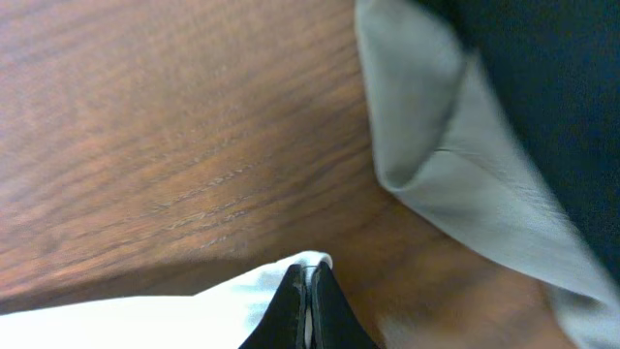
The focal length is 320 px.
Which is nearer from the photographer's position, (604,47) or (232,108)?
(604,47)

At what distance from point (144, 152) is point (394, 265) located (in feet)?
0.359

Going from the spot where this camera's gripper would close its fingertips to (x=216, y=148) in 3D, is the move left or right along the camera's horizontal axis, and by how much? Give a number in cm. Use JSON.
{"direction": "left", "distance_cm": 3.6}

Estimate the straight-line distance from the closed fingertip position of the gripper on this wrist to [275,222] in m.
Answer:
0.031

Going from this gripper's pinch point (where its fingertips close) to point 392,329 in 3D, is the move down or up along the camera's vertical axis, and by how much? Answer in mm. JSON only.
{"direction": "down", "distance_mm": 18}

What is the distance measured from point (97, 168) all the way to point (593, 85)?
178 mm

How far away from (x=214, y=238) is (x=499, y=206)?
99 millimetres

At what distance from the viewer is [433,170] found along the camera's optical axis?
102 mm

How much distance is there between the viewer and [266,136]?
124mm

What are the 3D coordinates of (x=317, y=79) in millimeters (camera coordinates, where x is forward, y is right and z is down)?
(123, 4, -37)

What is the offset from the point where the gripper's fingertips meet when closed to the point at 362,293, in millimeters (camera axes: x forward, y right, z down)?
(14, 20, 7)

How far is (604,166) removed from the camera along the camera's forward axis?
84 millimetres

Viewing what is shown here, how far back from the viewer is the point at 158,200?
12.8 cm

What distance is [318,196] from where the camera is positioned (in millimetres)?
117

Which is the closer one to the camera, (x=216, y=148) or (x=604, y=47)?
(x=604, y=47)

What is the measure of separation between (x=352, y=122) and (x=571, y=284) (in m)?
0.083

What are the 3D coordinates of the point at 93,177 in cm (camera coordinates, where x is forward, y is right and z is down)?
(13.5, -9.2, 0.2)

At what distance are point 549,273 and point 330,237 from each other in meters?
0.067

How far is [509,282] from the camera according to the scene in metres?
0.102

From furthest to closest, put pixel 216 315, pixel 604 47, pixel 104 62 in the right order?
pixel 104 62 → pixel 216 315 → pixel 604 47

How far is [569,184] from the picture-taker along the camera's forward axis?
0.088 meters

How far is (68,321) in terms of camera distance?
12.6cm

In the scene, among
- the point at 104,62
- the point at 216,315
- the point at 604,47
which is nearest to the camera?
the point at 604,47

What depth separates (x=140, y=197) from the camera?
5.10 inches

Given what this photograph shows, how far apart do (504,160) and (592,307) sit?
0.048 metres

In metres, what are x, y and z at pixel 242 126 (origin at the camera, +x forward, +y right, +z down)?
(0.126, -0.026, -0.019)
